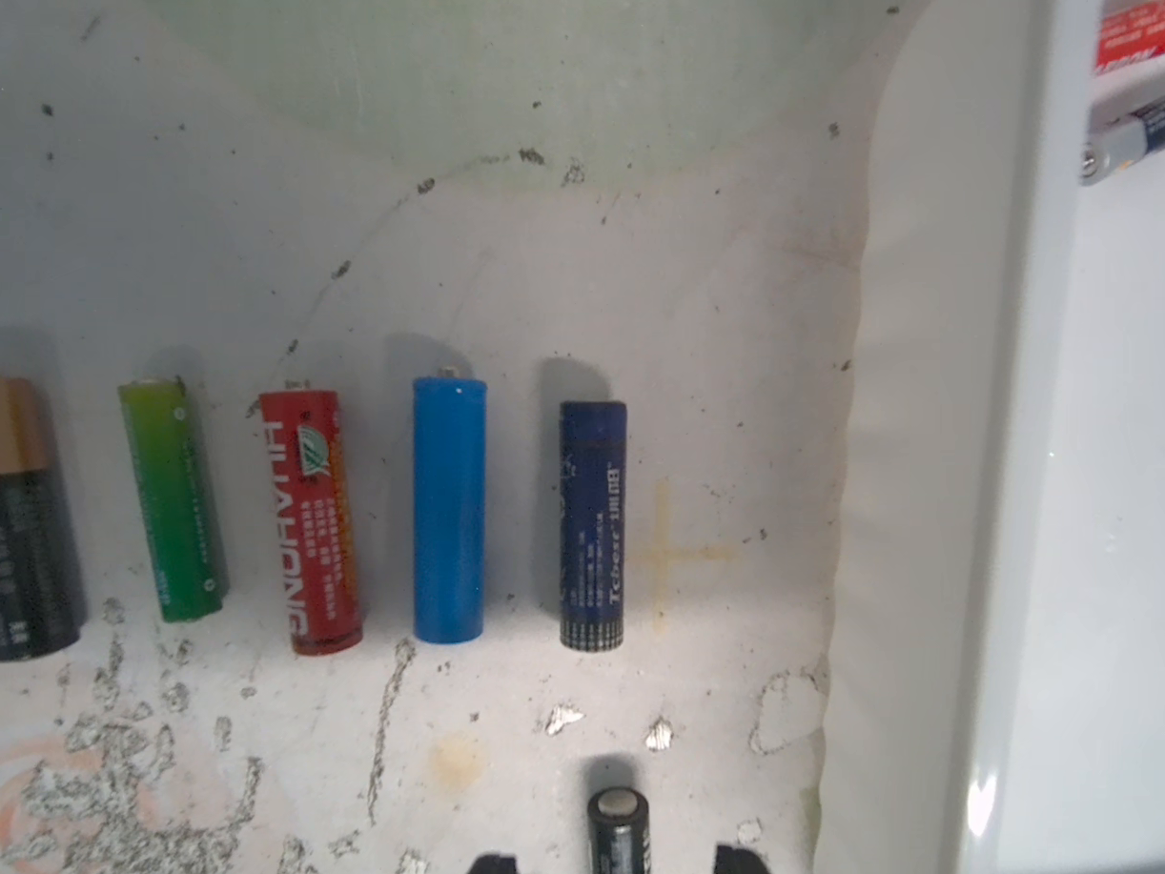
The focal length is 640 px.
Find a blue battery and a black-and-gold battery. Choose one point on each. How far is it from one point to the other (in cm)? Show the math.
Blue battery: at (593, 423), depth ≈ 12.3 cm
Black-and-gold battery: at (619, 808), depth ≈ 14.0 cm
Offset in the image plane ≈ 7.7 cm
Depth offset = 14.0 − 12.3 = 1.7 cm
Straight-line distance = √(offset in the image plane² + depth offset²) = √(7.7² + 1.7²) = 7.9 cm
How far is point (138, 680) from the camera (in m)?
0.133
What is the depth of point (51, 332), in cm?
12.0
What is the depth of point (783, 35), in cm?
12.7
